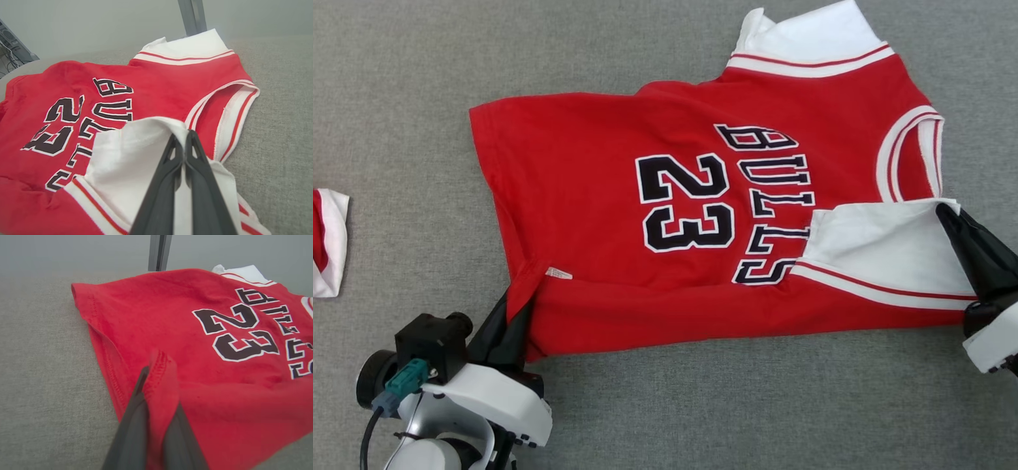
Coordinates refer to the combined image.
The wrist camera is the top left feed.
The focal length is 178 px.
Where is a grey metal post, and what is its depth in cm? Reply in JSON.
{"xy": [190, 3], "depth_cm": 52.7}
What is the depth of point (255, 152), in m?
0.147
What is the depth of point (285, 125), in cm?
15.7
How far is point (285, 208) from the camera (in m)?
0.119
